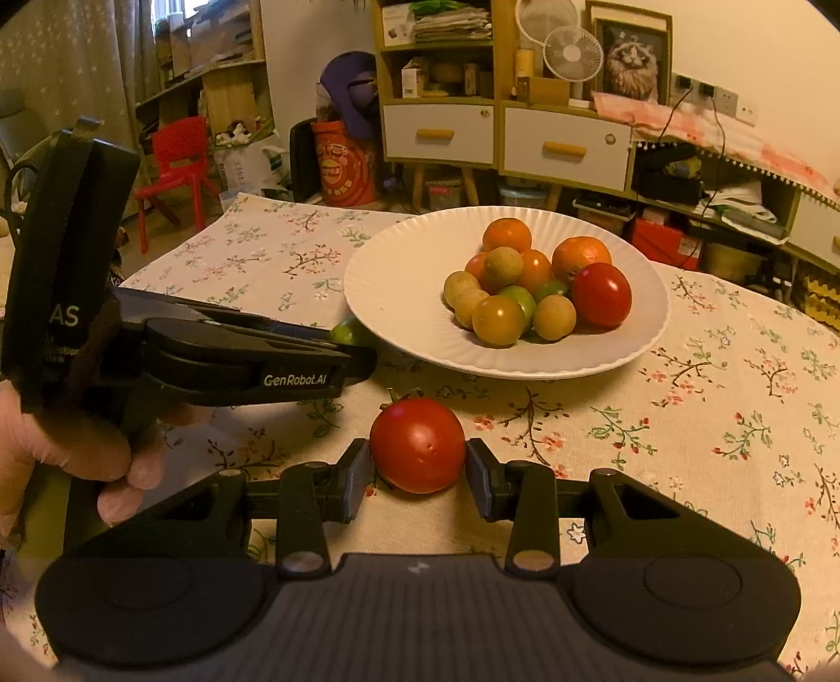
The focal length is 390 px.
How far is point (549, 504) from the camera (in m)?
0.075
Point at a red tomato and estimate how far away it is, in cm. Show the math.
Position in the image: (418, 445)
Edges: (417, 396), (417, 494)
Span in the image = 494 - 396 = 98 px
Physical span: about 3.6 cm
Distance from the camera = focal length * physical span / span in the image = 390 * 3.6 / 98 = 14.3 cm
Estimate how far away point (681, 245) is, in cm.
90.9
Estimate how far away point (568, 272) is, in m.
0.232
